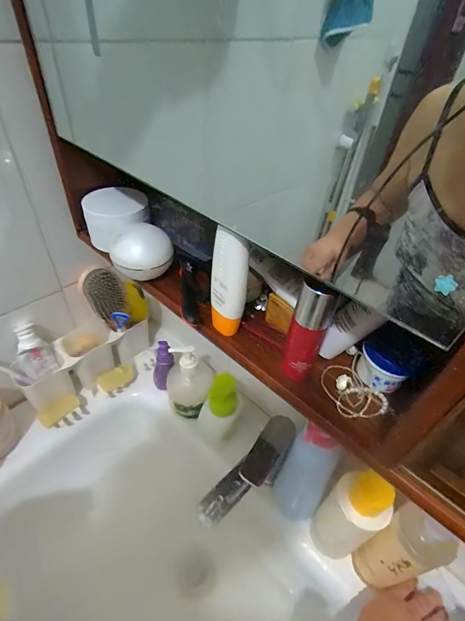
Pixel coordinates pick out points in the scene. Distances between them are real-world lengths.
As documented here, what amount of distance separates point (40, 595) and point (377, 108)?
1396 millimetres

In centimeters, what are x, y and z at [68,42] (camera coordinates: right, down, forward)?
(-19.1, -31.1, 39.0)

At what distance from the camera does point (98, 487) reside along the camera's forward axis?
588 mm

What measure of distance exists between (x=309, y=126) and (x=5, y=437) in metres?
1.018

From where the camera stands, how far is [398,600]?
1.394 ft

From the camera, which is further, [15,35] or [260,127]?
[260,127]

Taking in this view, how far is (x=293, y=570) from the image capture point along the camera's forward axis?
0.536 m

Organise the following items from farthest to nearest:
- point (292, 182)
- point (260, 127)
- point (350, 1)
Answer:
point (292, 182) > point (260, 127) > point (350, 1)

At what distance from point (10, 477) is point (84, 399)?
0.519 ft

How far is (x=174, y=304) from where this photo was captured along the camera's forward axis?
0.387 m

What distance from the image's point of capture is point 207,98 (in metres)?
0.693

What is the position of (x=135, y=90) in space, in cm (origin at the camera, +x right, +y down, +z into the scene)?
(-16.8, -38.0, 58.0)

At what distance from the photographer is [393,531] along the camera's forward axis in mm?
395

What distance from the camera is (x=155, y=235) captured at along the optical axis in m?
0.398

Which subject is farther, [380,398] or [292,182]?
[292,182]

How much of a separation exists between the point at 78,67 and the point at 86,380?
1.640 feet

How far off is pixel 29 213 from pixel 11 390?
306mm

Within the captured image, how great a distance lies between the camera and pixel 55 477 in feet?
1.883

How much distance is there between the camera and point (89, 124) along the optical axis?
660 millimetres

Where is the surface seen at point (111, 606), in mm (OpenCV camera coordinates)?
(-182, 446, 506)

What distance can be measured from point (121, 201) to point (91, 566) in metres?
0.560

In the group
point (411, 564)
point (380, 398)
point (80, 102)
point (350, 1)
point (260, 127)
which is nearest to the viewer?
point (380, 398)

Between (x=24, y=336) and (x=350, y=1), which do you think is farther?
(x=350, y=1)
